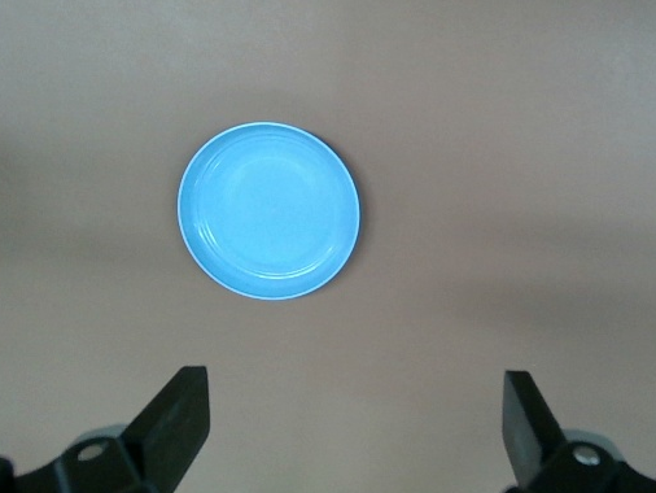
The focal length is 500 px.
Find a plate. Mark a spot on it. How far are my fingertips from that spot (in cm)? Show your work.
Where the fingertips would meet: at (360, 379), depth ≈ 16.4 cm
Plate: at (267, 201), depth ≈ 55.6 cm
Forward = object depth - fingertip depth = 55.6 - 16.4 = 39.2 cm
Right of the fingertips ≈ -12.8 cm
Down from the fingertips ≈ -5.4 cm
Distance = √(forward² + right² + down²) = √(39.2² + (-12.8)² + (-5.4)²) = 41.6 cm
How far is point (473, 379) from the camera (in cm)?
59.9
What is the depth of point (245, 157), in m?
0.547
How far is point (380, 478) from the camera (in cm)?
62.6
